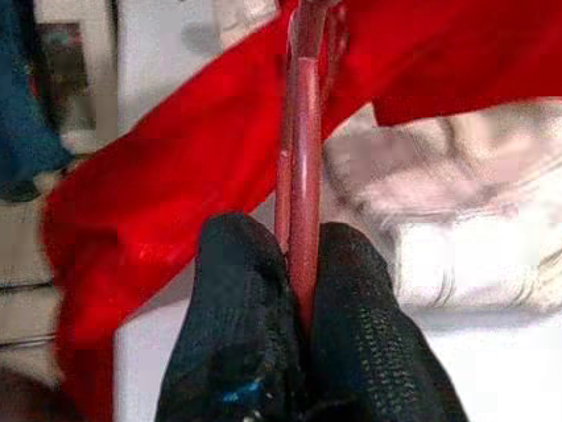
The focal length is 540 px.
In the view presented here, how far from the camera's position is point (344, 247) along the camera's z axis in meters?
0.080

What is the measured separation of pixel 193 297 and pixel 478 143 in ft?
1.228

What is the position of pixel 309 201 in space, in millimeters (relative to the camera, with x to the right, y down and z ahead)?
(4, -1, 78)

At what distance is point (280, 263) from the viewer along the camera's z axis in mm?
77

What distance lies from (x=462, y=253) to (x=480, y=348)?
5.3 centimetres

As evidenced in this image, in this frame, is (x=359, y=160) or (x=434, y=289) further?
(x=359, y=160)

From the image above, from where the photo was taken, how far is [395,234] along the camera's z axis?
0.960 ft

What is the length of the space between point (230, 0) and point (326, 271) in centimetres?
46.3

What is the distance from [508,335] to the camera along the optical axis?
304 mm

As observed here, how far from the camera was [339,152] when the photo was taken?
381 millimetres

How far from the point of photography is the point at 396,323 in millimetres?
66

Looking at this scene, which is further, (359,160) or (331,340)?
(359,160)

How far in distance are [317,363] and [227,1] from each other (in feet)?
1.583

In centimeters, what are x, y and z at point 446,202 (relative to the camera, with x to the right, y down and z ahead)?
(10.8, -0.6, 35.8)

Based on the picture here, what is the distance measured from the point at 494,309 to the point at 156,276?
190mm

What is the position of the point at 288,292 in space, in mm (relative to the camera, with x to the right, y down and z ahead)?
(1, 11, 72)

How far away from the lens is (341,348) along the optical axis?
64 mm

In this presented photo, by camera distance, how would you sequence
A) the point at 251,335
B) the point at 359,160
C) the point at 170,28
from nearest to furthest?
the point at 251,335, the point at 359,160, the point at 170,28

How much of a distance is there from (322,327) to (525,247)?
0.270 m

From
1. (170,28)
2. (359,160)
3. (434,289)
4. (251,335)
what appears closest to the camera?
(251,335)

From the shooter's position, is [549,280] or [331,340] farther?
[549,280]

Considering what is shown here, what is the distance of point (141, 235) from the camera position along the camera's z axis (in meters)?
0.278

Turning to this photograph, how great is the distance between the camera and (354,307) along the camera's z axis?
0.221 ft
